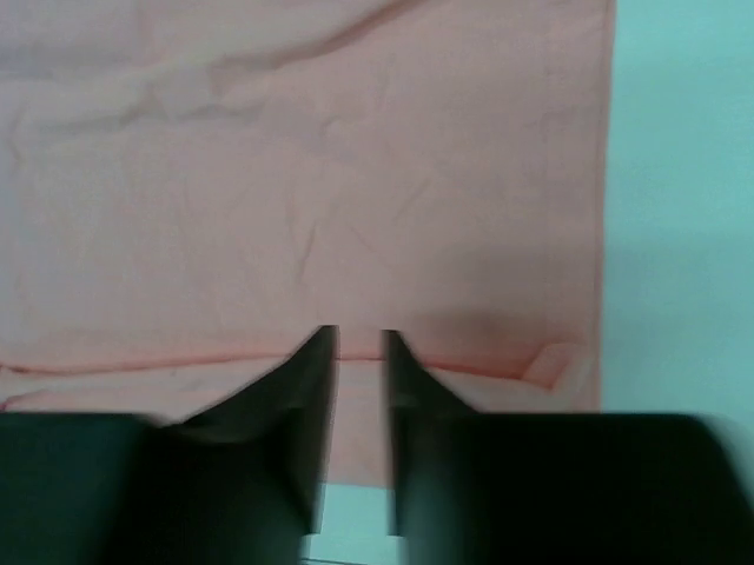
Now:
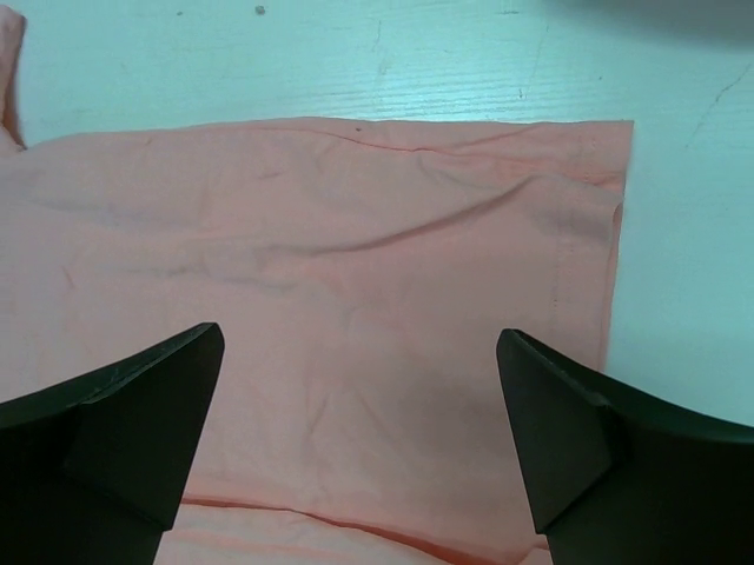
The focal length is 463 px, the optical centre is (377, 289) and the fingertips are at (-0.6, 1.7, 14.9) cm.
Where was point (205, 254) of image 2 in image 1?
[156, 91]
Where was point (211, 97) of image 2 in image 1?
out of view
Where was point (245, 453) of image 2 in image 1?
[238, 305]
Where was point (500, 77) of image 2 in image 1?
out of view
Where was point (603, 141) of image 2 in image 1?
out of view
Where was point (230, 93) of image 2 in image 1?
out of view
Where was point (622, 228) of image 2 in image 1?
out of view
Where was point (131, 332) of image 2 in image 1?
[97, 198]
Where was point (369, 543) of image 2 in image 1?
[376, 370]
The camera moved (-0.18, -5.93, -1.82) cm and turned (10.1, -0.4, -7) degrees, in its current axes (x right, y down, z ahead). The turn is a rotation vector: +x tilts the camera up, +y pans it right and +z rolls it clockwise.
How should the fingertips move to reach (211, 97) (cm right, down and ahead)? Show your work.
Match in image 1: out of view, so can't triangulate
Depth ~ 29.0 cm
Right of the camera ~ -10.5 cm
Down from the camera ~ -12.2 cm
Offset = (right, down, depth) - fingertips = (-10.5, -12.2, 29.0) - (-0.6, 1.7, 14.9) = (-9.9, -13.9, 14.1) cm
Would closing now pinch that exact spot? no
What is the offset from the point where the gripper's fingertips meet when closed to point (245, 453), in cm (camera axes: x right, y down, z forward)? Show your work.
Match in image 1: (238, 305)
Lens distortion: small
Corrected for the turn = (238, 305) rotated by (-10.1, 0.4, 7) degrees = (233, 370)
Shift in y = 370 - 453 = -83 px
Pixels from centre = 370 - 289 = 81 px
Depth = (focal length * move down - pixels from centre * move ahead) / shift = (463 * (-5.93) - 81 * (-1.82)) / (-83) = (-2745.59 - (-147.42)) / (-83) = -2598.17 / (-83) = 31.3 cm
Right of the camera = (x - centre x) * depth / focal length = (245 - 377) * 31.3 / 463 = -8.9 cm
Down from the camera = (y - centre y) * depth / focal length = (453 - 289) * 31.3 / 463 = 11.1 cm
Offset = (right, down, depth) - fingertips = (-8.9, 11.1, 31.3) - (-0.6, 1.7, 14.9) = (-8.3, 9.4, 16.4) cm
Would closing now pinch that exact spot? no
